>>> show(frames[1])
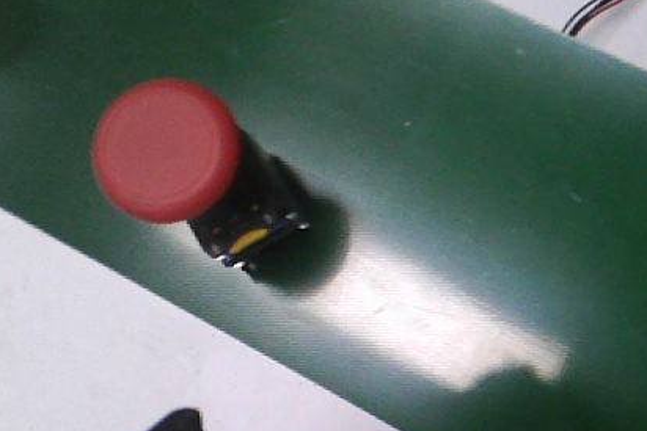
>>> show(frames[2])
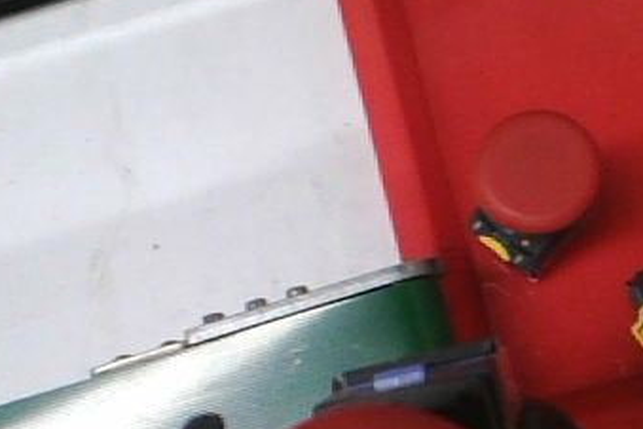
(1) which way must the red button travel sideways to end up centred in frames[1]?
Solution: right
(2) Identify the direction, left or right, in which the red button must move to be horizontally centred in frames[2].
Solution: left
